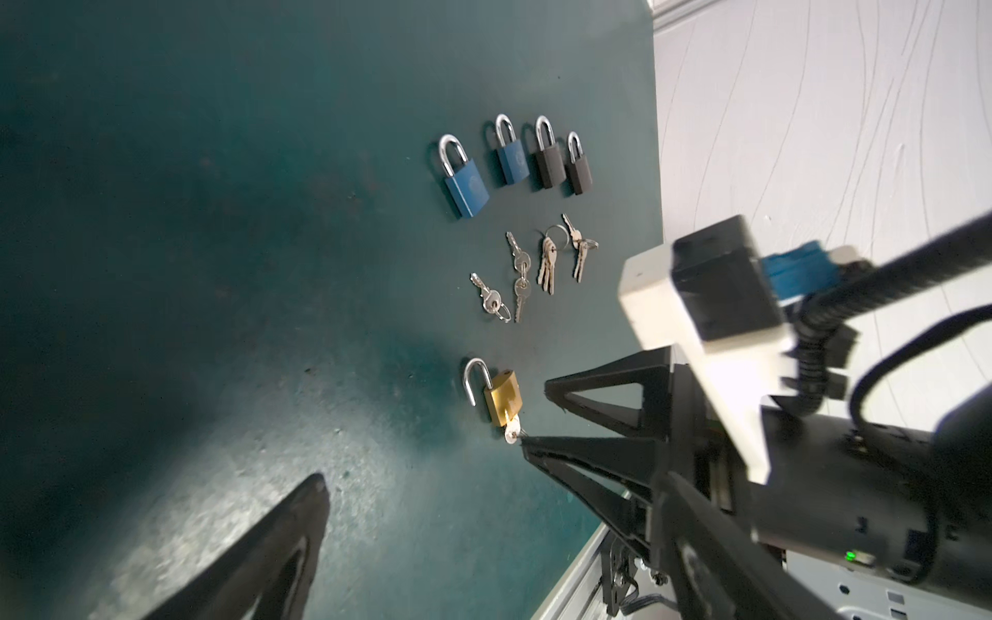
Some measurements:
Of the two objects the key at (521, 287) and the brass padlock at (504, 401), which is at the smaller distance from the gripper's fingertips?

brass padlock

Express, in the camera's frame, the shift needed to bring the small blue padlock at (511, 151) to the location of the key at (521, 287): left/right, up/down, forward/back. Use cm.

0.8 to the right / 8.6 down / 1.9 forward

